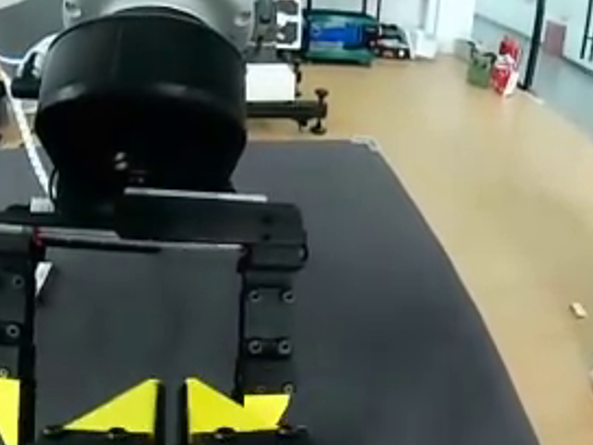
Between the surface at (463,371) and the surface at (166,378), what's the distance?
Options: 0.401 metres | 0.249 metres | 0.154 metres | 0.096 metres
0.249 metres
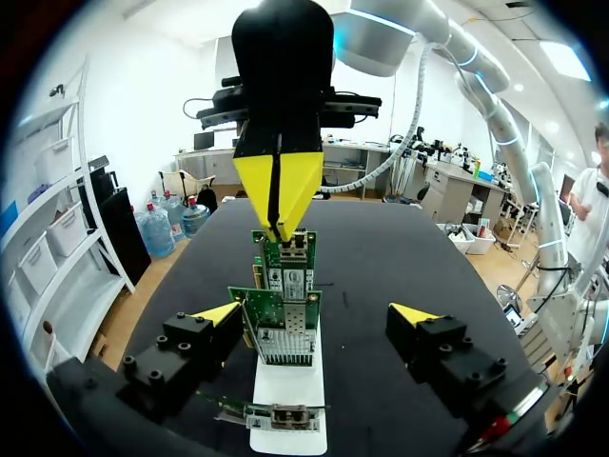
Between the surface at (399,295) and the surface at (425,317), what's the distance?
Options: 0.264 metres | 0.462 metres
0.264 metres
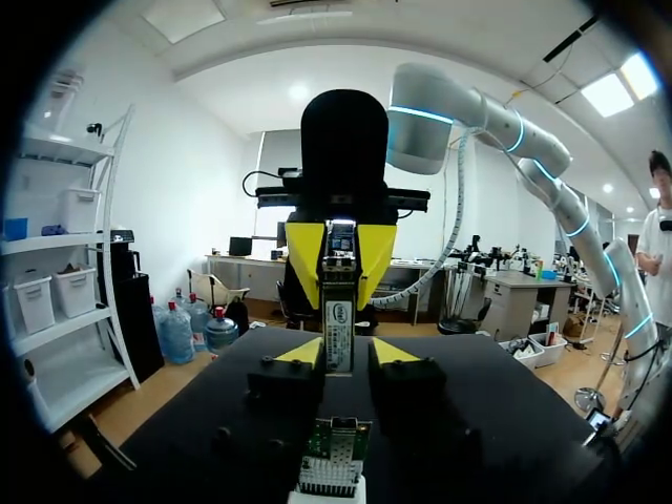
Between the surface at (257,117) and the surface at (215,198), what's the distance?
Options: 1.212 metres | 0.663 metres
1.212 metres
